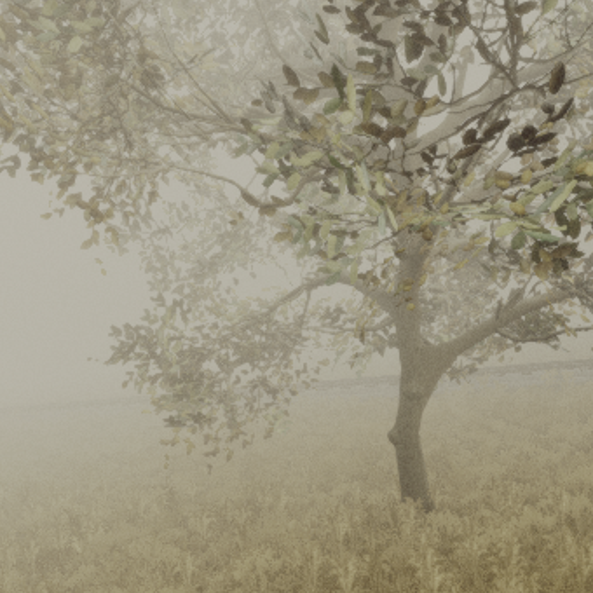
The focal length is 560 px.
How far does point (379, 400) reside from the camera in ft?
67.7

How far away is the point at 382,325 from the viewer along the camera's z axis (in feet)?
32.3

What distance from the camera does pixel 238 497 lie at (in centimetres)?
982

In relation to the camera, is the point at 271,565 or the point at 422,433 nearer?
the point at 271,565

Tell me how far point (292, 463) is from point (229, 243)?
524cm

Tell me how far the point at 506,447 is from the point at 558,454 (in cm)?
192

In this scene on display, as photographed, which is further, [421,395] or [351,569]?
[421,395]

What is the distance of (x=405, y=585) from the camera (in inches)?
236

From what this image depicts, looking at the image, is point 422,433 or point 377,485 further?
point 422,433

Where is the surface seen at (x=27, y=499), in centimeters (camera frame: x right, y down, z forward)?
(-578, 447, 1217)

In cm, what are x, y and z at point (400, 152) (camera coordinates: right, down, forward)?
(159, -206, 866)

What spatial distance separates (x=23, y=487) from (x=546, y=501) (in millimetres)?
11889

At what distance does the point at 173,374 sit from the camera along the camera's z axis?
1070 centimetres

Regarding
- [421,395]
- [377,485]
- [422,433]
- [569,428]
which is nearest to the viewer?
[421,395]

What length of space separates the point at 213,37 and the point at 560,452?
1103cm

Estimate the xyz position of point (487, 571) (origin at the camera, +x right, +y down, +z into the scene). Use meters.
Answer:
(2.28, 3.28, 6.02)

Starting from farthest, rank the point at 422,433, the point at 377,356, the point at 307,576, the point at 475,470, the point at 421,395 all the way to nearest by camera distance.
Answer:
the point at 377,356
the point at 422,433
the point at 475,470
the point at 421,395
the point at 307,576

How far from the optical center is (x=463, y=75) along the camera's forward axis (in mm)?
8845

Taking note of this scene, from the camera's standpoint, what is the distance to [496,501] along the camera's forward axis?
767cm

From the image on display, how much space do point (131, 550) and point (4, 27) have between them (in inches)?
249

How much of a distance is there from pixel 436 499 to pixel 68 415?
24.3m

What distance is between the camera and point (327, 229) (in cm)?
495

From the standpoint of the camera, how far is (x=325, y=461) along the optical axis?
11.3 metres
